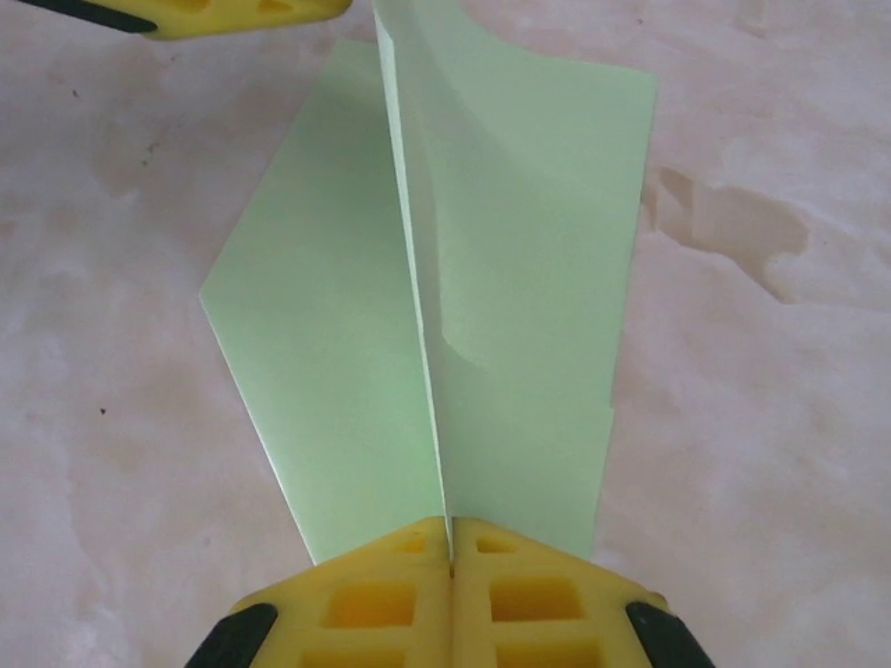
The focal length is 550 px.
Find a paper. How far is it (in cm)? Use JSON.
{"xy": [428, 382], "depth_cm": 11.8}
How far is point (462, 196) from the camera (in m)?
0.139
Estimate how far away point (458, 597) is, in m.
0.065
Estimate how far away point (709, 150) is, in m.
0.149
